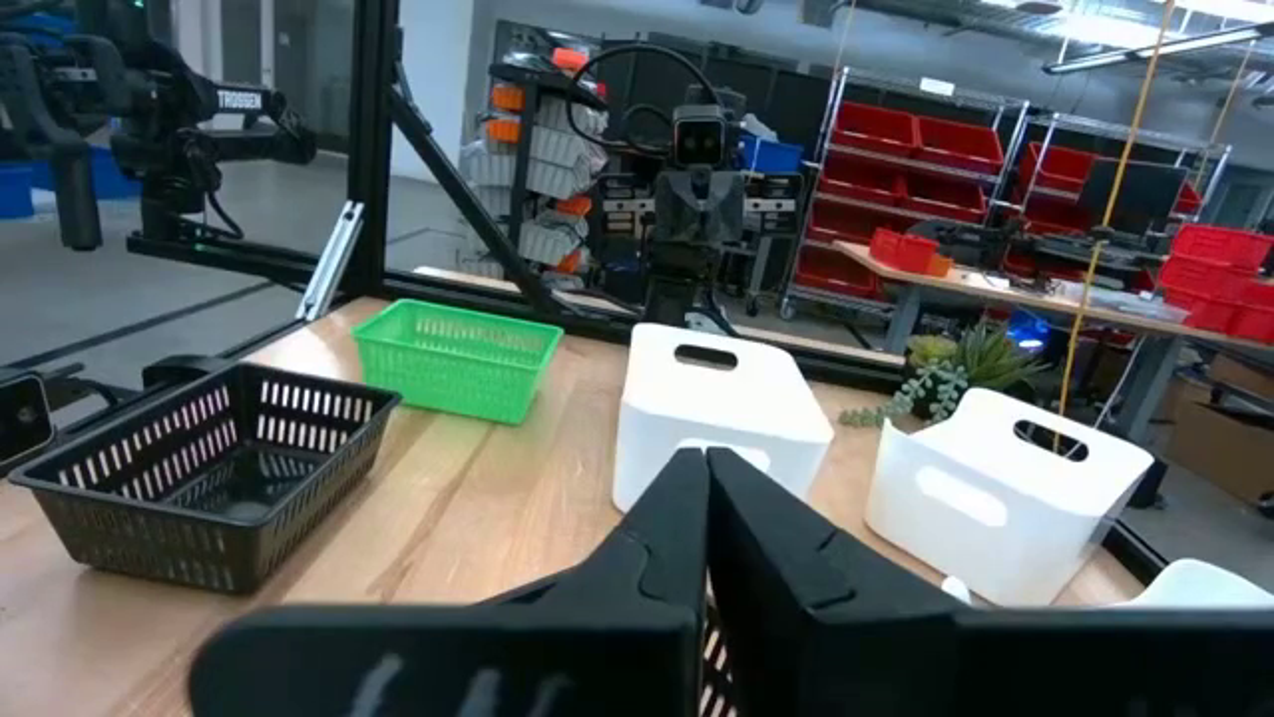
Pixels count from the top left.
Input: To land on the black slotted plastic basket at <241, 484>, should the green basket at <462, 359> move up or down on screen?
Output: Down.
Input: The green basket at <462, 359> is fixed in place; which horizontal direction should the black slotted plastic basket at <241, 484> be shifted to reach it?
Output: Right.
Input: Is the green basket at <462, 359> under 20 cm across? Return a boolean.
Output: True
